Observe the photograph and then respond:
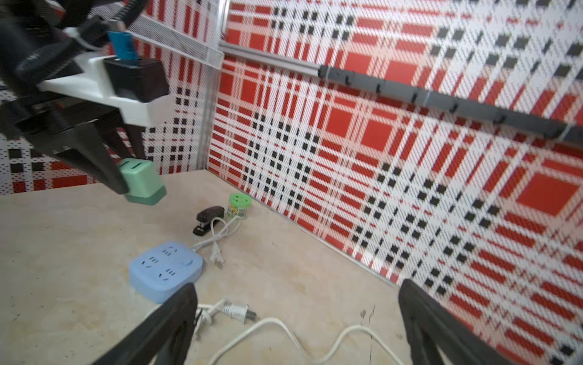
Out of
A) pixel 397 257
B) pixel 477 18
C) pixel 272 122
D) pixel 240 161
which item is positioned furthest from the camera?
pixel 240 161

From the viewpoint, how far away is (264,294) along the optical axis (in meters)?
0.413

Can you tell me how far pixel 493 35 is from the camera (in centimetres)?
42.6

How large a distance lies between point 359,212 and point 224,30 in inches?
30.52

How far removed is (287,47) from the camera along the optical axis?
654 mm

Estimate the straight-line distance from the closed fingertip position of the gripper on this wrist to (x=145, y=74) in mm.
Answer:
177

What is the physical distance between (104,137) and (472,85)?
2.208ft

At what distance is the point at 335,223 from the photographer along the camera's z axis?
684mm

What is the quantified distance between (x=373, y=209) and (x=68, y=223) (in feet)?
2.406

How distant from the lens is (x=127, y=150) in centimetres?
25.1

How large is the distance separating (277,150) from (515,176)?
630 mm

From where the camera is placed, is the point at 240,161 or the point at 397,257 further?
the point at 240,161

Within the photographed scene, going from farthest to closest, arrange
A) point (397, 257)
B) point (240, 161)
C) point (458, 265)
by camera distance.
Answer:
point (240, 161)
point (397, 257)
point (458, 265)

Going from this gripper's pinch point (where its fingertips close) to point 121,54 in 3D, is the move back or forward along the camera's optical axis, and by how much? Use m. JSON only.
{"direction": "forward", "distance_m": 0.059}

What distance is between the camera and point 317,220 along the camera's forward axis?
0.716 m

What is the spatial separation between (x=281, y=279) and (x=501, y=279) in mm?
520

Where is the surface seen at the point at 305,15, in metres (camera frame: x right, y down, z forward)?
(0.031, -0.456, 0.610)

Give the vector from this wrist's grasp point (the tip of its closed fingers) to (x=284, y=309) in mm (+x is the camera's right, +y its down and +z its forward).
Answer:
(-19, 189, 302)

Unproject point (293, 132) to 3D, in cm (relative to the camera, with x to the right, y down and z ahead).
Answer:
(-0.5, -14.6, 69.9)

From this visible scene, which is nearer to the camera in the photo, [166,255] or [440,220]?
[166,255]

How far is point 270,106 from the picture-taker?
2.373 feet

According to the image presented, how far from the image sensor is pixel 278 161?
75.2 cm

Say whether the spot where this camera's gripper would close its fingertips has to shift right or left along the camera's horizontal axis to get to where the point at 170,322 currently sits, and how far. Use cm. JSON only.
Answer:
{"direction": "left", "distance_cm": 4.5}

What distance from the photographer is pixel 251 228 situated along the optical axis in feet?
1.952

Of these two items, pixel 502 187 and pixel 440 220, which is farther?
pixel 440 220

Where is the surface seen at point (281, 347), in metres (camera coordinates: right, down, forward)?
(-0.022, 0.259, 0.333)

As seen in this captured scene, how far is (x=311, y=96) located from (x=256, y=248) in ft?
1.482
